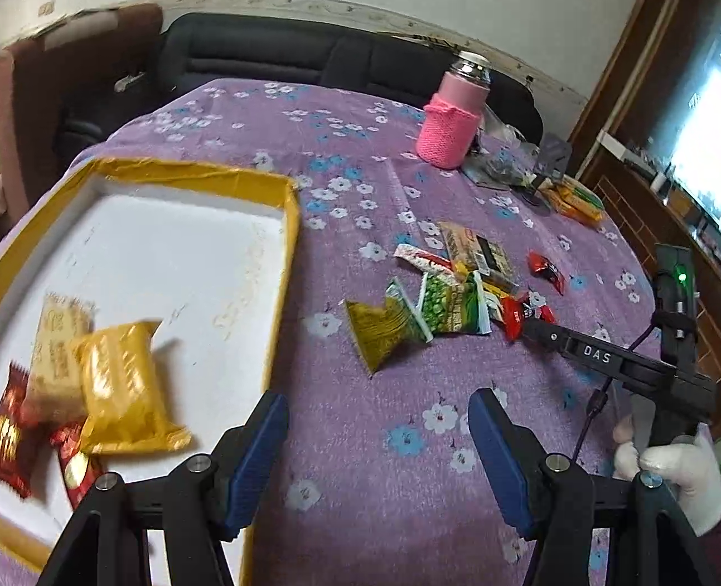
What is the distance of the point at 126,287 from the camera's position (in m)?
0.215

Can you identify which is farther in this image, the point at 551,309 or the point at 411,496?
the point at 551,309

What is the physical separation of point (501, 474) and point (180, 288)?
0.234m

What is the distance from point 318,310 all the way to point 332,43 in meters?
1.402

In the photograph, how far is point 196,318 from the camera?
217 millimetres

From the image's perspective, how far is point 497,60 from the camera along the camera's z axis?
1.342 meters

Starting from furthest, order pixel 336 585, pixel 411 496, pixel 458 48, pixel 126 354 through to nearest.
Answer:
pixel 458 48, pixel 411 496, pixel 126 354, pixel 336 585

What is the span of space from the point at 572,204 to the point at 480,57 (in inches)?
11.50

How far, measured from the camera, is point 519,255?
1.250 ft

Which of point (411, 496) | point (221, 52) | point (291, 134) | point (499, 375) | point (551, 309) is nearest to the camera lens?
point (411, 496)

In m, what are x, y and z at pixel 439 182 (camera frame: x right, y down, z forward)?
(0.107, -0.153, 0.448)

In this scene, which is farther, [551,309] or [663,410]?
[551,309]

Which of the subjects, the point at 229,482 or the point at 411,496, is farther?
the point at 411,496

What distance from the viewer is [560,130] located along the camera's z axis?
1564mm

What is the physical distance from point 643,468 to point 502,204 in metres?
0.394

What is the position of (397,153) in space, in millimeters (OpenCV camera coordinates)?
(54, -213, 492)

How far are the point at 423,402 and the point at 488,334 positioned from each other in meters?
0.097

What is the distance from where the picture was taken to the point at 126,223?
0.255 m

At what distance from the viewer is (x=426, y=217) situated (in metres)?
0.375

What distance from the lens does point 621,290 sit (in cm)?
40.1

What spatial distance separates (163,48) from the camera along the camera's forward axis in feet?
3.469

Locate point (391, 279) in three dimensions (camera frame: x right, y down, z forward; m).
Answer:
(0.026, -0.012, 0.296)

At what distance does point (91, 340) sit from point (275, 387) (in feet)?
0.394
